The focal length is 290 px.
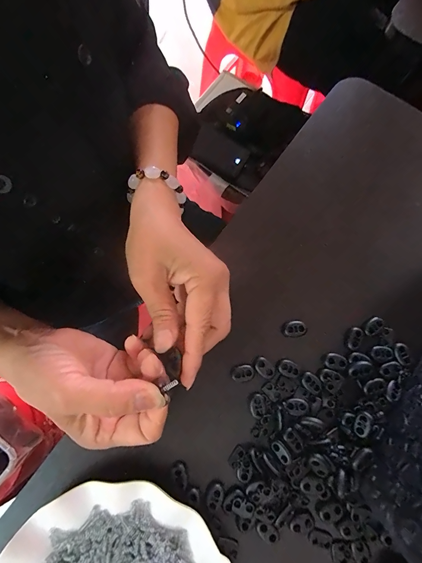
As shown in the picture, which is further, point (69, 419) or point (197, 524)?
point (197, 524)

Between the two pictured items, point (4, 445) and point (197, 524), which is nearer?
point (197, 524)

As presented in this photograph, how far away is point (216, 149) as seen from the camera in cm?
63.6

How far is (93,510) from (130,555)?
0.142 ft

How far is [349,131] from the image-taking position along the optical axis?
0.374 m

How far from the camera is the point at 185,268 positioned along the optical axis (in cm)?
21.0

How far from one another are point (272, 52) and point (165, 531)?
80.0cm

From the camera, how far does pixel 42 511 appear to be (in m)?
0.230

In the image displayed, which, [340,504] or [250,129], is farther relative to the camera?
[250,129]

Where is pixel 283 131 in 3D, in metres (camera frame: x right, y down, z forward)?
(0.155, -0.321, 0.622)

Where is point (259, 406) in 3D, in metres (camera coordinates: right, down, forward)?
(0.044, 0.112, 0.260)

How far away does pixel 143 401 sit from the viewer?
187 mm

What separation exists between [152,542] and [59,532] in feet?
0.248

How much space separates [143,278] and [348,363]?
0.200 metres

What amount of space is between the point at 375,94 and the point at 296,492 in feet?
1.380

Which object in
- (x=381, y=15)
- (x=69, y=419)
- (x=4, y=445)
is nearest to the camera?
(x=69, y=419)

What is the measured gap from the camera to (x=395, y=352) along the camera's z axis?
0.894 feet

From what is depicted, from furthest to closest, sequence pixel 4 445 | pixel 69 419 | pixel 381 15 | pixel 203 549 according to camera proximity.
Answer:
pixel 381 15 → pixel 4 445 → pixel 203 549 → pixel 69 419

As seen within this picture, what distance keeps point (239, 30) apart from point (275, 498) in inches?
32.41

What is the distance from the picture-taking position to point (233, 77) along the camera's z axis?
711mm

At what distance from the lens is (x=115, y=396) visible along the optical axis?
18.3 cm

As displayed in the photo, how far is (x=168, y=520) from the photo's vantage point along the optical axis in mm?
233

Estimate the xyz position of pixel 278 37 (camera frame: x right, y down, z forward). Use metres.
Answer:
(0.137, -0.495, 0.592)
